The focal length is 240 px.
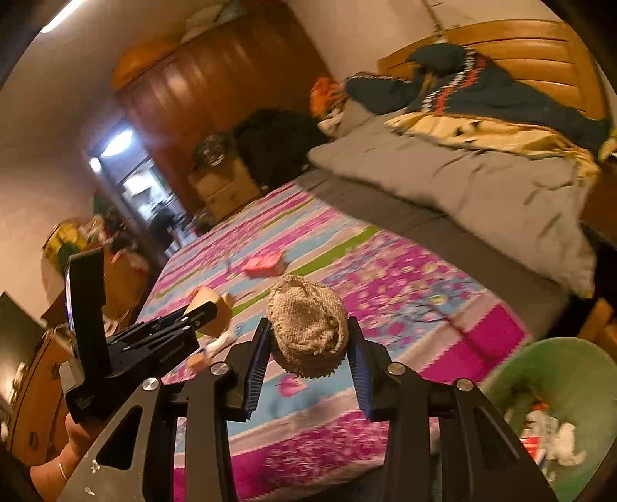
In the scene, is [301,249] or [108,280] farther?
[108,280]

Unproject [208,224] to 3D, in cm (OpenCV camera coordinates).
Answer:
(-83.3, -32.4, 185.6)

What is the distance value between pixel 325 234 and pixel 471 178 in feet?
1.45

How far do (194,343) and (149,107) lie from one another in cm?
253.2

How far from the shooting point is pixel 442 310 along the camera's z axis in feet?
1.07

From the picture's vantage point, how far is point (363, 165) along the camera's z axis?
809mm

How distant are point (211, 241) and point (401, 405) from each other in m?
1.28

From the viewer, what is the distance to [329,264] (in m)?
0.58

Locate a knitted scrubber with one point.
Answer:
(308, 328)

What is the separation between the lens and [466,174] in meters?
0.42

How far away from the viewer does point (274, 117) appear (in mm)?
1779

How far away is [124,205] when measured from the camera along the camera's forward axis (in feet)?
6.67

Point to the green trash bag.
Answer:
(571, 375)

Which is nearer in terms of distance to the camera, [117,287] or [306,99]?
[117,287]

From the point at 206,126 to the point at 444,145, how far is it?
203.7cm

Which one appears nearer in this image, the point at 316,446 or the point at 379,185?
the point at 316,446

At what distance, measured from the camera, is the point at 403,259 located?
0.47m

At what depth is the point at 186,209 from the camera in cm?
209.2

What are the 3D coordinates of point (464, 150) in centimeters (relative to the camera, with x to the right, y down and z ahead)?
(46.5, -33.5, 53.6)
